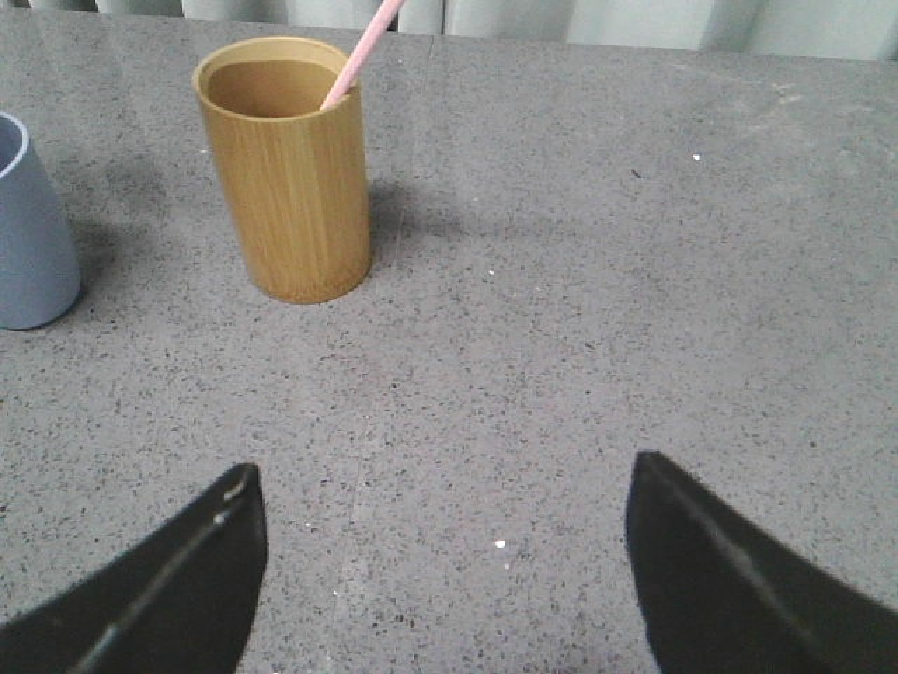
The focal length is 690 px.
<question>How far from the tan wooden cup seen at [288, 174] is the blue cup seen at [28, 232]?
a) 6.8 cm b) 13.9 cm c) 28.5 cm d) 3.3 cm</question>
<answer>b</answer>
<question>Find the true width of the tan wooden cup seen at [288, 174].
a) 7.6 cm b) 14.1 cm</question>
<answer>a</answer>
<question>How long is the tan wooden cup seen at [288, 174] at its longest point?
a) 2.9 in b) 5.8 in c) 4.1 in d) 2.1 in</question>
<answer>b</answer>
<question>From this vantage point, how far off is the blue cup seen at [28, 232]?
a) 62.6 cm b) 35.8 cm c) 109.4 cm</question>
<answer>b</answer>
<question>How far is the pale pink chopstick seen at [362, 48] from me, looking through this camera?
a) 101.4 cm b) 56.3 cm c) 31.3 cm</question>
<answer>c</answer>
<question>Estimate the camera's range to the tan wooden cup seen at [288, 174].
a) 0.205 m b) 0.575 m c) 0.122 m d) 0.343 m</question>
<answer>d</answer>
